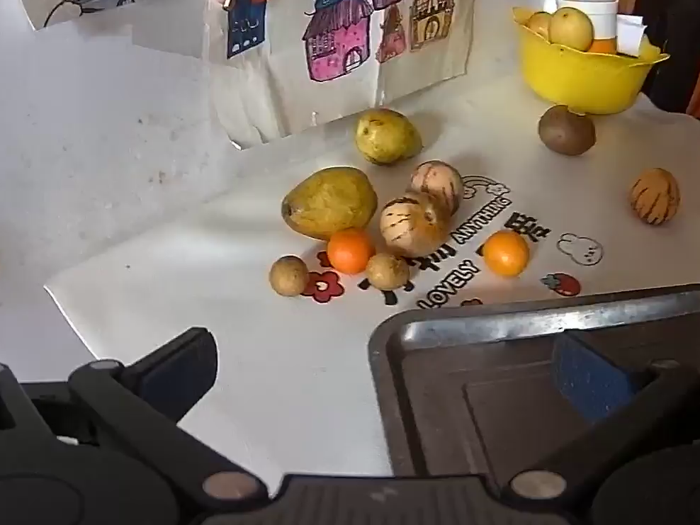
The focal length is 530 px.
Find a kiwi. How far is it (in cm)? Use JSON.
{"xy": [566, 130], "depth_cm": 53.3}
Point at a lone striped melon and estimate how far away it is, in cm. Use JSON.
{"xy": [655, 197], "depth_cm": 43.7}
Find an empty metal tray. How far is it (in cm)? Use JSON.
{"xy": [522, 324], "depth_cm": 33.1}
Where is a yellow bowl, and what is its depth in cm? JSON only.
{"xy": [586, 73], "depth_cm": 58.8}
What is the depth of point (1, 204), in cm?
28.3
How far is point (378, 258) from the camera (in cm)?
35.2
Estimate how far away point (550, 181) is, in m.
0.505
